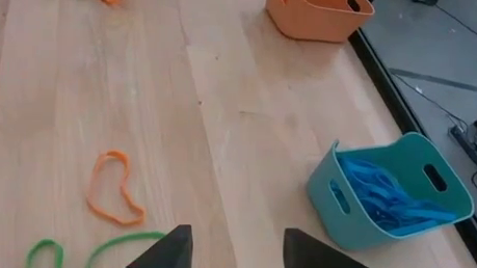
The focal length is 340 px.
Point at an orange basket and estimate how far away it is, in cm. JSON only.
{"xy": [314, 16], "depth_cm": 46.2}
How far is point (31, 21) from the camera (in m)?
0.337
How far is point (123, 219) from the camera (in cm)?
26.3
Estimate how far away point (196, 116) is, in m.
0.347
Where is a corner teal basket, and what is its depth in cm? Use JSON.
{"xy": [411, 158], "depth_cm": 37.9}
